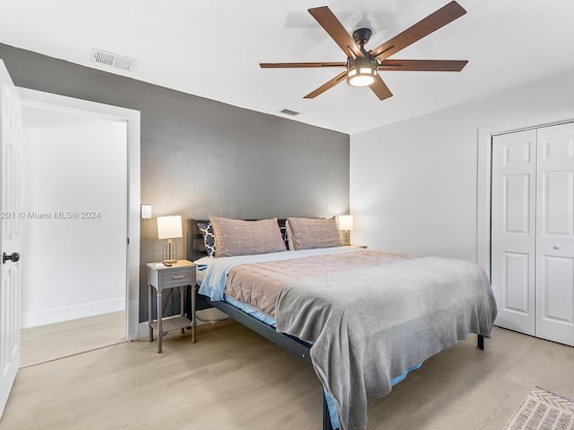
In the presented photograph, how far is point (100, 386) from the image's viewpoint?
221 centimetres

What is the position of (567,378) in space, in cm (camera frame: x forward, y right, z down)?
(219, 212, 124)

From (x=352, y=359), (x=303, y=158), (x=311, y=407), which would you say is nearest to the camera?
(x=352, y=359)

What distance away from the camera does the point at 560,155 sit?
9.26 feet

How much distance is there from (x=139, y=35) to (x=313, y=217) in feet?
10.3

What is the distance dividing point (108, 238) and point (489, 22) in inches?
175

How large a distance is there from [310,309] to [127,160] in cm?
244

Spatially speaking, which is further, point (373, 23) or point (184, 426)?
point (373, 23)

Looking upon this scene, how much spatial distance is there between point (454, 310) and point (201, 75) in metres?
3.04

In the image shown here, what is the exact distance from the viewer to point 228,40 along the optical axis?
2368 mm

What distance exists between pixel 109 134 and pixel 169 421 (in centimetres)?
342

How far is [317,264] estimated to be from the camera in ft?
8.96

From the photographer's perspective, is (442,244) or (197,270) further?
(442,244)

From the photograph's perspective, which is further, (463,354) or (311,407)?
(463,354)

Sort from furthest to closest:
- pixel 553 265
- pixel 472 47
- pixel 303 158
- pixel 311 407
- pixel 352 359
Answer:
1. pixel 303 158
2. pixel 553 265
3. pixel 472 47
4. pixel 311 407
5. pixel 352 359

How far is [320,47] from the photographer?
2431 mm

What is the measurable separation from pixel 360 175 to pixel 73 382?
4.28 meters

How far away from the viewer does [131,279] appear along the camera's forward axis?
3.04 metres

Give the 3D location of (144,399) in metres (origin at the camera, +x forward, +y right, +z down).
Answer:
(2.04, -0.94, 1.23)

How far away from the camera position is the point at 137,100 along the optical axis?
10.3 feet

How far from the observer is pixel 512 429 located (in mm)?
1669

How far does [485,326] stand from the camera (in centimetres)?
248

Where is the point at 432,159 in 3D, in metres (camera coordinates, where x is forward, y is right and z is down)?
(3.89, 1.91, -0.73)
